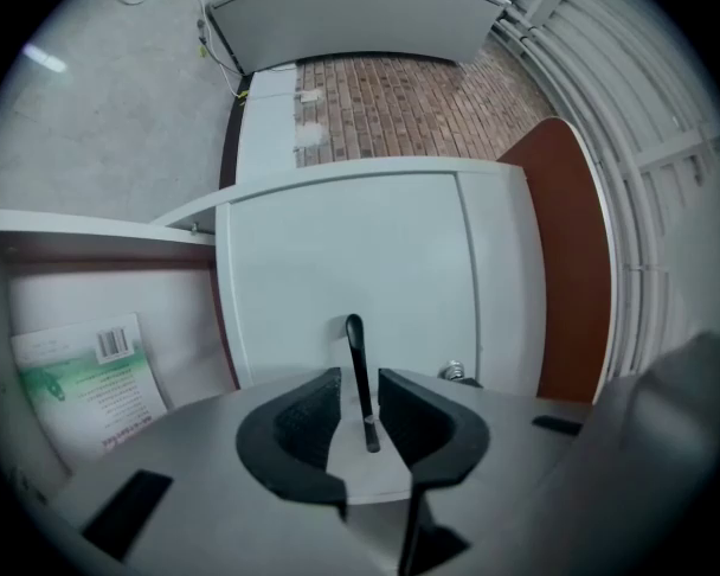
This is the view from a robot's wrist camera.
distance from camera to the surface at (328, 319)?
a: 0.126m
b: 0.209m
a
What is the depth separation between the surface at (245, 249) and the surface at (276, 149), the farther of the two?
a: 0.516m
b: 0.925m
a
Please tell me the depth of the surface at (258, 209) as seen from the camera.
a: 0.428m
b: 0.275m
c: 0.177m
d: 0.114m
d
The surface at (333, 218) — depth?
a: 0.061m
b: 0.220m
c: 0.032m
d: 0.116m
d
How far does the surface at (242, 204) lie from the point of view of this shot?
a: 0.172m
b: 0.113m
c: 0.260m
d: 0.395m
b
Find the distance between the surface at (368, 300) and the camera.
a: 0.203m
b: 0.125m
b
